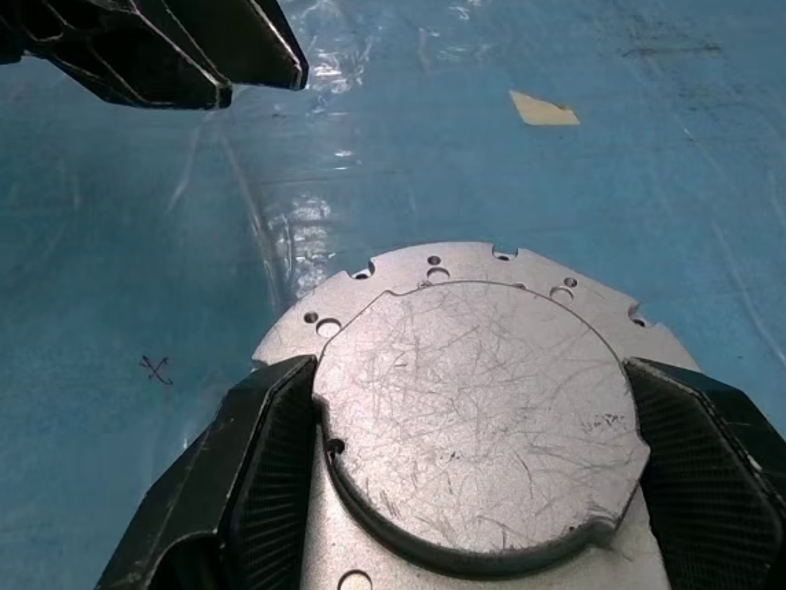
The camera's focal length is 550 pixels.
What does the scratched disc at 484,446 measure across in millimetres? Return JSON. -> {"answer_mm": 51}
